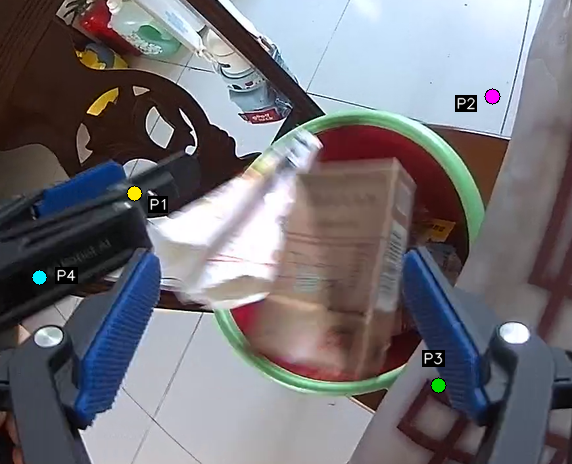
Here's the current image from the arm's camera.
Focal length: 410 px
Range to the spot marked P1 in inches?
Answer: 6.0 in
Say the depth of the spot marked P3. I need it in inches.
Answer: 8.3 in
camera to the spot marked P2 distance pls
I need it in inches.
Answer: 35.8 in
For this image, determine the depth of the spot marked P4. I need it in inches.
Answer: 4.3 in
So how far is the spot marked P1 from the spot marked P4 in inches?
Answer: 2.2 in
